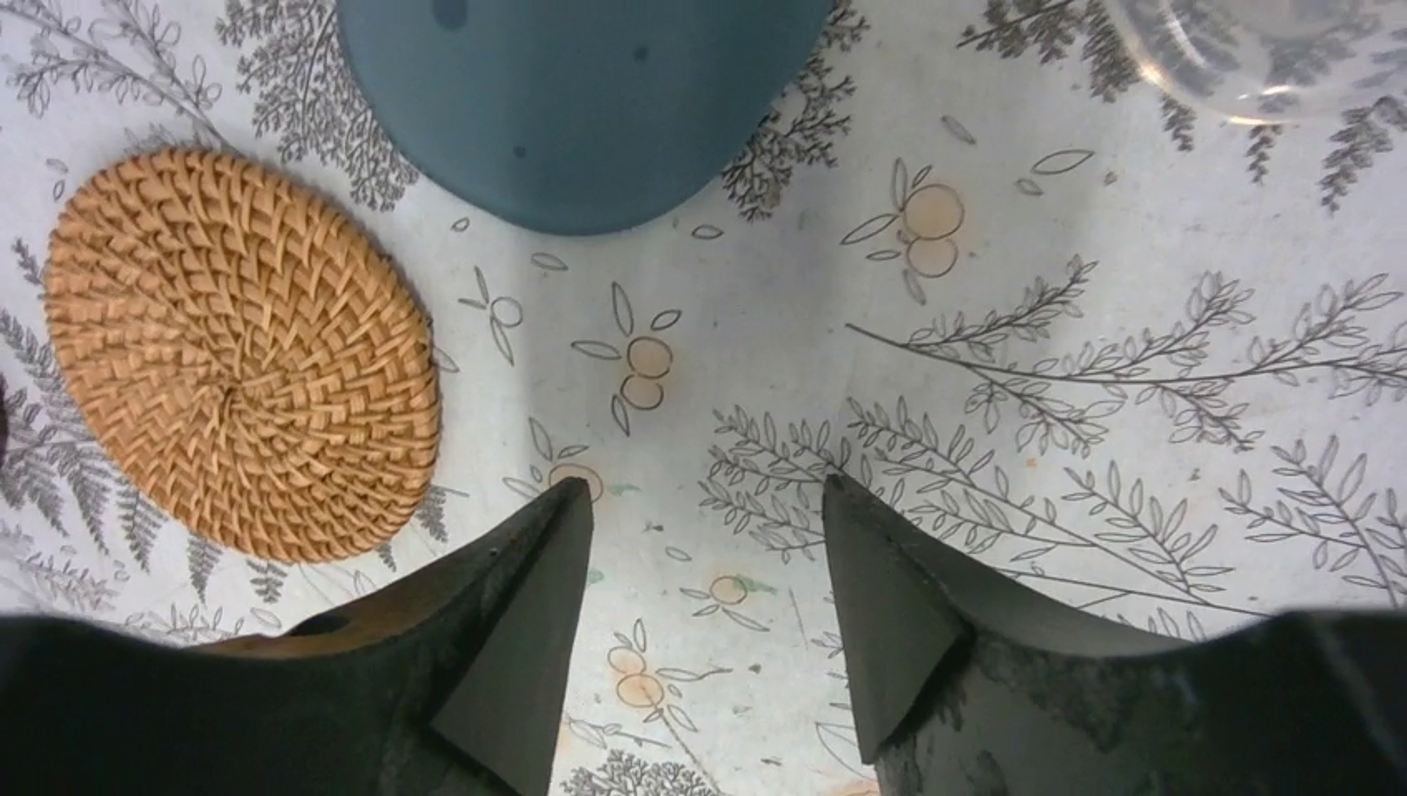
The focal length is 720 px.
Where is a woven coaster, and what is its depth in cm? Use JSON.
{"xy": [243, 350], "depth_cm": 15.9}
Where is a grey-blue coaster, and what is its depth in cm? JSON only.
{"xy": [579, 100], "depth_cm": 13.0}
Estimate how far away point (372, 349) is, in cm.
15.3
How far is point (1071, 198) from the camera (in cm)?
12.2
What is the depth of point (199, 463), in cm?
17.5
